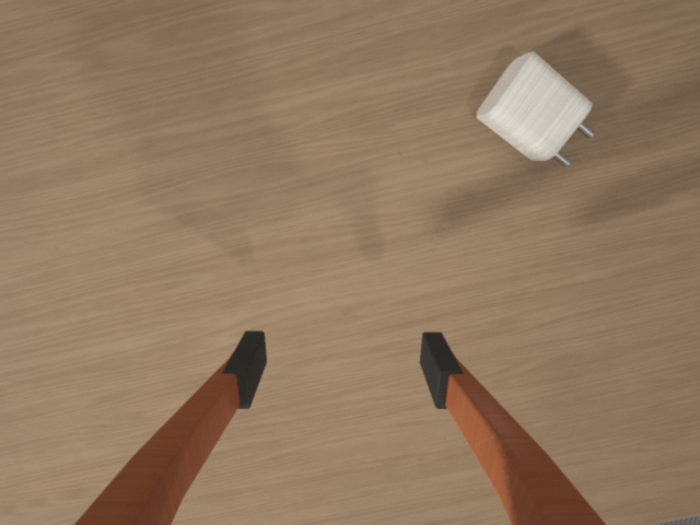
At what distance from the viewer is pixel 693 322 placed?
0.825ft

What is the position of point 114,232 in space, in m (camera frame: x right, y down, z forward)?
(-0.150, -0.019, 0.206)

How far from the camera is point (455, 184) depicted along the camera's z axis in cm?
20.6

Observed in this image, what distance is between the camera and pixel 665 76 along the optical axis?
0.623 ft

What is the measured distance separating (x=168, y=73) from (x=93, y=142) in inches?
2.40

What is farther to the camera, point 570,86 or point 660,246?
point 660,246

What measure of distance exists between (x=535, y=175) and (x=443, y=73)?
0.086m

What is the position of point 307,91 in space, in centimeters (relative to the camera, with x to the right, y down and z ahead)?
(-2.4, -9.7, 18.4)

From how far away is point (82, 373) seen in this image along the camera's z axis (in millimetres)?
241

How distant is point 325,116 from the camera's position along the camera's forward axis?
0.188 meters

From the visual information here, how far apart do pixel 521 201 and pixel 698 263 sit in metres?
0.147

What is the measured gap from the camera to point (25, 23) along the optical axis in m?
0.167

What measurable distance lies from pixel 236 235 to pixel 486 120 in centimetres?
16.5

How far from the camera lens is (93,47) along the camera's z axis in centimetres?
17.1

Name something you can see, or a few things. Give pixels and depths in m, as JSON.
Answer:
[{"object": "charger", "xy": [535, 109], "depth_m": 0.170}]

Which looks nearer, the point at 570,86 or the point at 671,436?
the point at 570,86

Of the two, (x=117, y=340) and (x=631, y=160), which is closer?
(x=631, y=160)

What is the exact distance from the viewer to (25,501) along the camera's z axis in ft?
0.929
